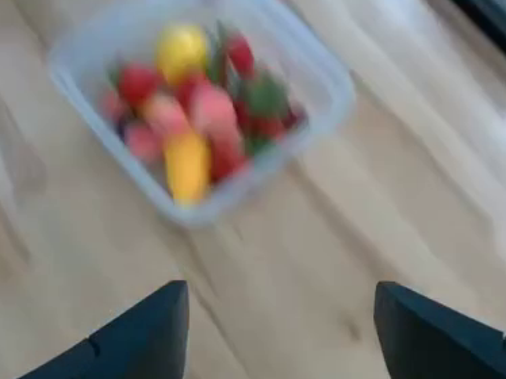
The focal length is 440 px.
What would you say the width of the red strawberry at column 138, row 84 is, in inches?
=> Around 1.2 inches
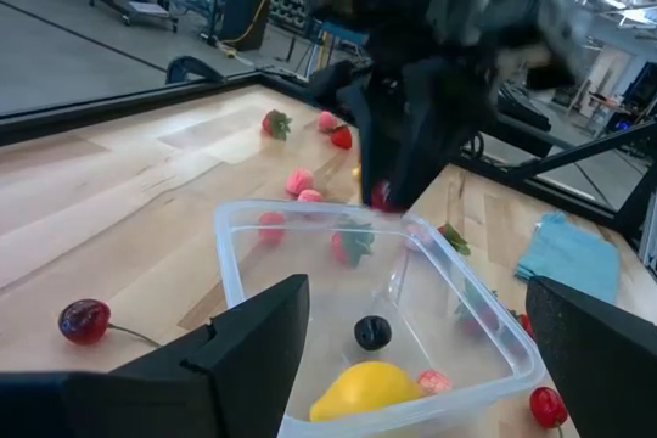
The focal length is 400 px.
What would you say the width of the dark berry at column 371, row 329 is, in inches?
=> Around 1.1 inches
